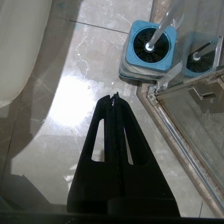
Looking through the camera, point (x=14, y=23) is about 343 mm away.
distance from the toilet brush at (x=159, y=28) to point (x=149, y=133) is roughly 319 mm
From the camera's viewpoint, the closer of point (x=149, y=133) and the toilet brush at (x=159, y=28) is the toilet brush at (x=159, y=28).
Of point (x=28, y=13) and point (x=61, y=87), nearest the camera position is point (x=28, y=13).
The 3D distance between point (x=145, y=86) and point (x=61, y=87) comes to 234 mm.
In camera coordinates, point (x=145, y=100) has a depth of 566 mm.
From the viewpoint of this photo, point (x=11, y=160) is 546 mm away.
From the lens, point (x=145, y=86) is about 553 mm away.
